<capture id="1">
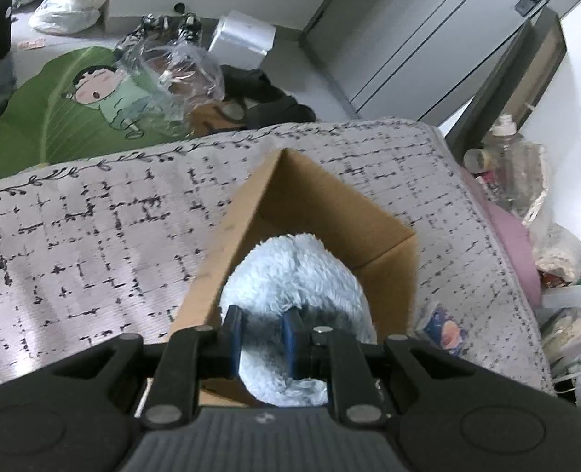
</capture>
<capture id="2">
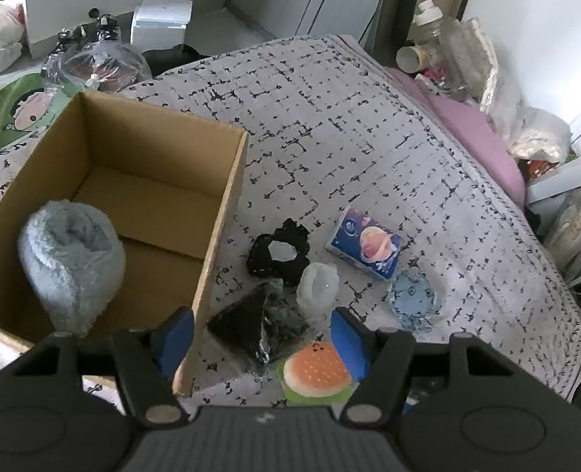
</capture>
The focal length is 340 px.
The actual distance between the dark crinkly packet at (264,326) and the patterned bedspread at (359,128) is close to 0.304 m.
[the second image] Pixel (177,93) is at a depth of 0.368 m.
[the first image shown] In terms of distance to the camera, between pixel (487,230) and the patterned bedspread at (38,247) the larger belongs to pixel (487,230).
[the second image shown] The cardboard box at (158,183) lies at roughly 0.309 m from the camera.
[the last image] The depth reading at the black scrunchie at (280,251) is 0.305 m.
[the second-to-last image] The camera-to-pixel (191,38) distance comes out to 0.979 m.
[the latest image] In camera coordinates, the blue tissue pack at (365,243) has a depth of 0.337 m.
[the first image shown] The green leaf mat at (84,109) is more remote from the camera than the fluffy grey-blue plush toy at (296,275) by 0.622 m.
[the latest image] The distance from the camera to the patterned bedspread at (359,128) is 0.443 m.
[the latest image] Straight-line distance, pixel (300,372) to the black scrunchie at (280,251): 0.108 m.
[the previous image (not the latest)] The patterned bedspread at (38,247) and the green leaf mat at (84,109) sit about 0.753 m from each other.
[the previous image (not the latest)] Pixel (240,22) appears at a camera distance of 1.080 m.
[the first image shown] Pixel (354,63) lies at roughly 1.312 m from the camera.
